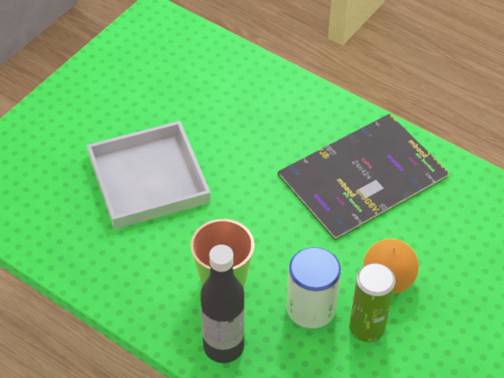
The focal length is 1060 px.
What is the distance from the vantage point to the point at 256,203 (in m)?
1.694

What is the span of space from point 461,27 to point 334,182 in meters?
1.740

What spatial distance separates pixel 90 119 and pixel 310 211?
41.7 cm

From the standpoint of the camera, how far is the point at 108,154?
175.1cm

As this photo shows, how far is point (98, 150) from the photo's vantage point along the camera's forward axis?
174.5 cm

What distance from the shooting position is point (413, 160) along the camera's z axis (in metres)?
1.739

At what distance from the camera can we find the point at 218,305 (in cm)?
140.1

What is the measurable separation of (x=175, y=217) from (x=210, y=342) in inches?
10.49

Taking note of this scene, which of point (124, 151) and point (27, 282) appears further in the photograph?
point (124, 151)

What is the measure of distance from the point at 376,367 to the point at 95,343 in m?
1.220

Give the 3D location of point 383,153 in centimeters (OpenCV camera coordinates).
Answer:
(21.8, -5.8, 174.7)

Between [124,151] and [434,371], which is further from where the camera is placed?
[124,151]

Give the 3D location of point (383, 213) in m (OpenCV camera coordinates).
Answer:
(0.209, 0.040, 1.683)

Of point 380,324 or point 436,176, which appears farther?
point 436,176

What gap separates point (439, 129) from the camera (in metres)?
3.031

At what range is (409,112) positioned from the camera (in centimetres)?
307.1

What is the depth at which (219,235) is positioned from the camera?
5.107 feet

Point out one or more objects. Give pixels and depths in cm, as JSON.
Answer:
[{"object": "book", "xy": [362, 176], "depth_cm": 171.8}]
